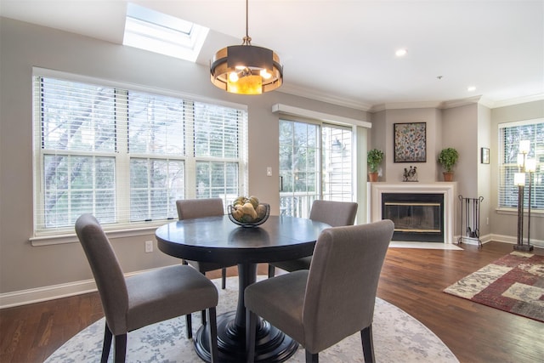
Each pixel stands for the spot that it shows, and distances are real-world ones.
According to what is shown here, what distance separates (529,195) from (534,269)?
1574mm

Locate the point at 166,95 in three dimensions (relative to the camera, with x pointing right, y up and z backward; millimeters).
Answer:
(-1173, 951, -2953)

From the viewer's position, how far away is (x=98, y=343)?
1.75m

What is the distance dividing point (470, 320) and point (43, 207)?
369cm

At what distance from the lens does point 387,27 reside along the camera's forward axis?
2406 mm

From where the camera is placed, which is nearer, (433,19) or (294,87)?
(433,19)

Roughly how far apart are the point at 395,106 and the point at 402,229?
2.16 metres

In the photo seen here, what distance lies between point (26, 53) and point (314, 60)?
2.76 metres

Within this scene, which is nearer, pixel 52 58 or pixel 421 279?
pixel 52 58

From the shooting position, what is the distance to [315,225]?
6.12 ft

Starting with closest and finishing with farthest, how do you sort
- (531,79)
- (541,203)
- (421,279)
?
(421,279), (531,79), (541,203)

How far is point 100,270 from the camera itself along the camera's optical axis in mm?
1202

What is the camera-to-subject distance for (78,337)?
182 centimetres

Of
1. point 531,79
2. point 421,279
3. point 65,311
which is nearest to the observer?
point 65,311

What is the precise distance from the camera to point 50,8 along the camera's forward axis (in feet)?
7.06

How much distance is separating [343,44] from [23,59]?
9.60 ft

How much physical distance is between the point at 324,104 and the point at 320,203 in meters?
2.41

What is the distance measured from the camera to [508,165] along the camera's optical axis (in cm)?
464

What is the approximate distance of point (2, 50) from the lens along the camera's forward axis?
2.21 meters

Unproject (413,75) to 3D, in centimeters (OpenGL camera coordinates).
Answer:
(187, 140, -351)

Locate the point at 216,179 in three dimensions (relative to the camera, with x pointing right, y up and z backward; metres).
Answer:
(-0.69, 0.02, -3.32)

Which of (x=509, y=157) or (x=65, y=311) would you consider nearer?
(x=65, y=311)

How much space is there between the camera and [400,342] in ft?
5.86
